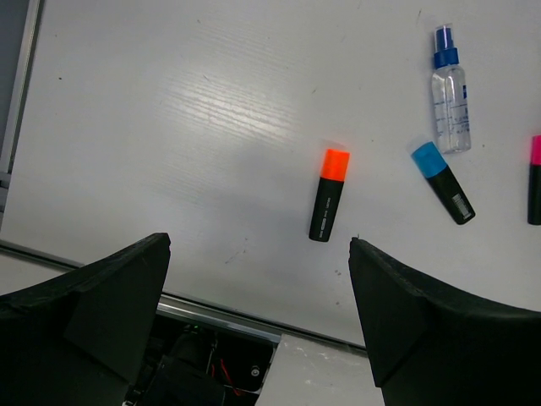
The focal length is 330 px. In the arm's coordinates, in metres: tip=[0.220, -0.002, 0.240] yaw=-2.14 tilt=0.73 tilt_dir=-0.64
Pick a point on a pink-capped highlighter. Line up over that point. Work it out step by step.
Pink-capped highlighter: pixel (534, 181)
Where the gripper would land: (253, 189)
Error right in the picture ≈ 0.327 m
Error up in the picture ≈ 0.011 m
Picture right, in the arm's axes = (cos(yaw), sin(yaw)) = (cos(-2.14), sin(-2.14)) = (-0.539, -0.842)
Picture up, in the arm's axes = (-sin(yaw), cos(yaw)) = (0.842, -0.539)
Move = error right × picture right + error up × picture up = 0.327 × (-0.539, -0.842) + 0.011 × (0.842, -0.539) = (-0.167, -0.281) m
New position = tip + move = (0.220, -0.002) + (-0.167, -0.281) = (0.053, -0.283) m
Length of the move = √((-0.167)² + (-0.281)²) = 0.327 m
Lined up before moving (within 0.02 m)? 0.327 ≥ 0.02, so no
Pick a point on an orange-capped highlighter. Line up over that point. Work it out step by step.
Orange-capped highlighter: pixel (327, 197)
Where the gripper would land: (253, 189)
Error right in the picture ≈ 0.083 m
Error up in the picture ≈ -0.007 m
Picture right, in the arm's axes = (cos(yaw), sin(yaw)) = (cos(-2.14), sin(-2.14)) = (-0.539, -0.842)
Picture up, in the arm's axes = (-sin(yaw), cos(yaw)) = (0.842, -0.539)
Move = error right × picture right + error up × picture up = 0.083 × (-0.539, -0.842) + (-0.007) × (0.842, -0.539) = (-0.051, -0.066) m
New position = tip + move = (0.220, -0.002) + (-0.051, -0.066) = (0.169, -0.068) m
Length of the move = √((-0.051)² + (-0.066)²) = 0.083 m
Lined up before moving (within 0.02 m)? 0.083 ≥ 0.02, so no
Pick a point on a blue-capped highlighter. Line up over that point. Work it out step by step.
Blue-capped highlighter: pixel (444, 183)
Where the gripper would land: (253, 189)
Error right in the picture ≈ 0.215 m
Error up in the picture ≈ 0.008 m
Picture right, in the arm's axes = (cos(yaw), sin(yaw)) = (cos(-2.14), sin(-2.14)) = (-0.539, -0.842)
Picture up, in the arm's axes = (-sin(yaw), cos(yaw)) = (0.842, -0.539)
Move = error right × picture right + error up × picture up = 0.215 × (-0.539, -0.842) + 0.008 × (0.842, -0.539) = (-0.109, -0.185) m
New position = tip + move = (0.220, -0.002) + (-0.109, -0.185) = (0.111, -0.187) m
Length of the move = √((-0.109)² + (-0.185)²) = 0.215 m
Lined up before moving (within 0.02 m)? 0.215 ≥ 0.02, so no
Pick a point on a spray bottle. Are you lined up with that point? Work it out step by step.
Spray bottle: pixel (450, 101)
Where the gripper would land: (253, 189)
Error right in the picture ≈ 0.206 m
Error up in the picture ≈ 0.095 m
Picture right, in the arm's axes = (cos(yaw), sin(yaw)) = (cos(-2.14), sin(-2.14)) = (-0.539, -0.842)
Picture up, in the arm's axes = (-sin(yaw), cos(yaw)) = (0.842, -0.539)
Move = error right × picture right + error up × picture up = 0.206 × (-0.539, -0.842) + 0.095 × (0.842, -0.539) = (-0.031, -0.225) m
New position = tip + move = (0.220, -0.002) + (-0.031, -0.225) = (0.189, -0.227) m
Length of the move = √((-0.031)² + (-0.225)²) = 0.227 m
Lined up (within 0.02 m)? 0.227 ≥ 0.02, so no
